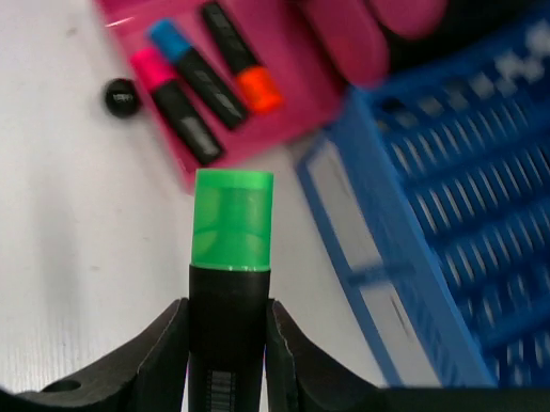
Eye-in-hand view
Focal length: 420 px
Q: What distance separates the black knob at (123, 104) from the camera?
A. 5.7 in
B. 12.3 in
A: B.
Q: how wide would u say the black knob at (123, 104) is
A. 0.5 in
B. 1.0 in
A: B.
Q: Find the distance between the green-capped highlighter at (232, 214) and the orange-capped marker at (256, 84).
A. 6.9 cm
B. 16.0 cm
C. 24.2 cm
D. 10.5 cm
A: C.
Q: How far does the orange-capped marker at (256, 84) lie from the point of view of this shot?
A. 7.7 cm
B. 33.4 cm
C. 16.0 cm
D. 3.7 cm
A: B.
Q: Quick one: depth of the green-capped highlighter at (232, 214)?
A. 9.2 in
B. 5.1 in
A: B.
